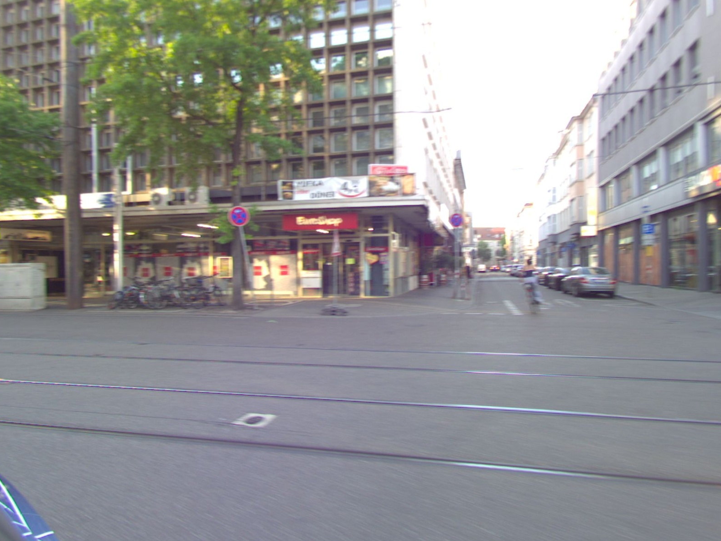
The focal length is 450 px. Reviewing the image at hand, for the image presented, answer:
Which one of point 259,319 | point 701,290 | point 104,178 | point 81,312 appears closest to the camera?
point 259,319

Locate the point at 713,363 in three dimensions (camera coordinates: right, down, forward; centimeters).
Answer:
(526, 134, 670)

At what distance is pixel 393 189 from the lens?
1636 cm

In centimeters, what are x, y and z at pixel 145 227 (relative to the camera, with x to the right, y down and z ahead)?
(-993, -192, 2117)

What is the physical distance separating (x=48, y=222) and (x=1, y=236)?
2.43m

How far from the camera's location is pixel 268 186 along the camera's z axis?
1880 cm

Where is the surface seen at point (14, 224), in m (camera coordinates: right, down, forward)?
(-14.85, -1.93, 19.80)

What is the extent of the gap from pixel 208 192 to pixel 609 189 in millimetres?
29138

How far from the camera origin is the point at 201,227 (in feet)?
69.3

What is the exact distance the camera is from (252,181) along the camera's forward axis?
20.0 m

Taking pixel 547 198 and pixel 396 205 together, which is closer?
pixel 396 205

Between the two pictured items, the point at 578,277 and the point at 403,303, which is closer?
the point at 403,303

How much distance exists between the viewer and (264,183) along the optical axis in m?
17.4

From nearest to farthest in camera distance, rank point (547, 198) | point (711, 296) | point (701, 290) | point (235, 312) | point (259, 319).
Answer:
point (259, 319), point (235, 312), point (711, 296), point (701, 290), point (547, 198)

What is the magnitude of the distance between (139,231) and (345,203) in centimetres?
1230

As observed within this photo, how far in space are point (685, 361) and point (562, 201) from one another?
4987 centimetres

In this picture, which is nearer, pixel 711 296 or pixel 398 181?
pixel 398 181

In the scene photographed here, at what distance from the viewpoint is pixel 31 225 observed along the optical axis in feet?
66.8

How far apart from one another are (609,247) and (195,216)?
29818mm

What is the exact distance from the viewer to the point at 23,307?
53.3ft

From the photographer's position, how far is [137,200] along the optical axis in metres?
20.3

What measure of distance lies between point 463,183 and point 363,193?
151 ft

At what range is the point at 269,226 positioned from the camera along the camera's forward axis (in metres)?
22.1
